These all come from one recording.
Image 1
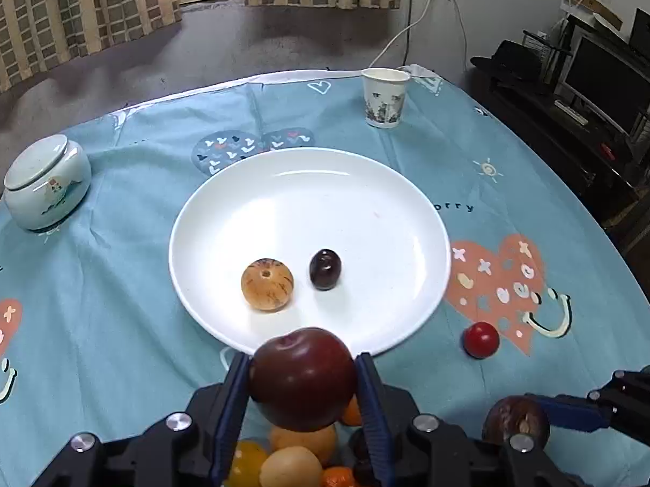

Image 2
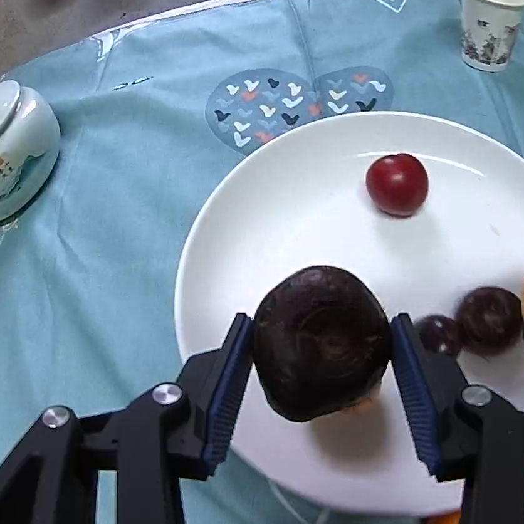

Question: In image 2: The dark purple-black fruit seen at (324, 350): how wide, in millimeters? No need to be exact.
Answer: Approximately 43 millimeters.

